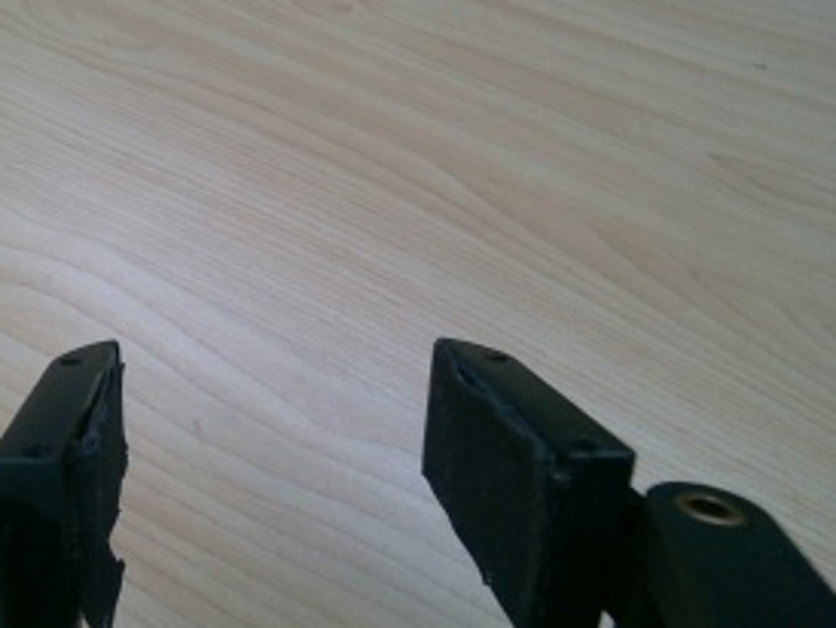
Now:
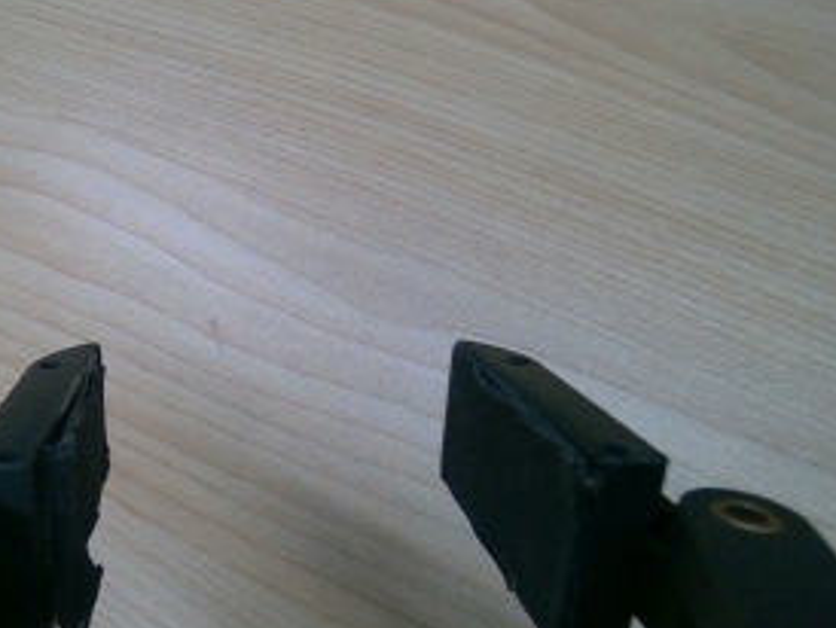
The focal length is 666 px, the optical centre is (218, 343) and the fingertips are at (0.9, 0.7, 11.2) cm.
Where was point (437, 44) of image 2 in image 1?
[388, 206]
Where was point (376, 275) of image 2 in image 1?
[329, 395]
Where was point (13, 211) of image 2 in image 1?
[31, 310]
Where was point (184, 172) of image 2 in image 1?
[178, 292]
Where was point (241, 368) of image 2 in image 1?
[217, 462]
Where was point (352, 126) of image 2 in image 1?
[317, 268]
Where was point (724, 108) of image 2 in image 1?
[597, 286]
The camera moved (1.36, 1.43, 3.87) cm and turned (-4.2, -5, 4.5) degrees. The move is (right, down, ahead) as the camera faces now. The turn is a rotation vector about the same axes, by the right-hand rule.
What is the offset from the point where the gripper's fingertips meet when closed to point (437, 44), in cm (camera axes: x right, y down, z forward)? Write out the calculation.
In image 1: (388, 206)
Lens distortion: small
Without the rotation = (388, 206) rotated by (4.2, 5, -4.5) degrees = (441, 134)
Shift in y = 134 - 44 = 90 px
Pixels from centre = 134 - 343 = -209 px
Depth = (focal length * move down - pixels from centre * move ahead) / shift = (666 * 1.43 - (-209) * 3.87) / 90 = (952.38 - (-808.83)) / 90 = 1761.21 / 90 = 19.6 cm
Right of the camera = (x - centre x) * depth / focal length = (437 - 218) * 19.6 / 666 = 6.4 cm
Down from the camera = (y - centre y) * depth / focal length = (44 - 343) * 19.6 / 666 = -8.8 cm
From the fingertips = (right, down, depth) - fingertips = (6.4, -8.8, 19.6) - (0.9, 0.7, 11.2) = (5.5, -9.5, 8.4) cm
If I closed now, would that point be between the fingertips? no
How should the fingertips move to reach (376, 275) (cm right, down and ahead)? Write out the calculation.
In image 1: (329, 395)
Lens distortion: small
Without the rotation = (329, 395) rotated by (4.2, 5, -4.5) degrees = (391, 335)
Shift in y = 335 - 275 = 60 px
Pixels from centre = 335 - 343 = -8 px
Depth = (focal length * move down - pixels from centre * move ahead) / shift = (666 * 1.43 - (-8) * 3.87) / 60 = (952.38 - (-30.96)) / 60 = 983.34 / 60 = 16.4 cm
Right of the camera = (x - centre x) * depth / focal length = (376 - 218) * 16.4 / 666 = 3.9 cm
Down from the camera = (y - centre y) * depth / focal length = (275 - 343) * 16.4 / 666 = -1.7 cm
From the fingertips = (right, down, depth) - fingertips = (3.9, -1.7, 16.4) - (0.9, 0.7, 11.2) = (3.0, -2.4, 5.2) cm
If I closed now, would that point be between the fingertips? no
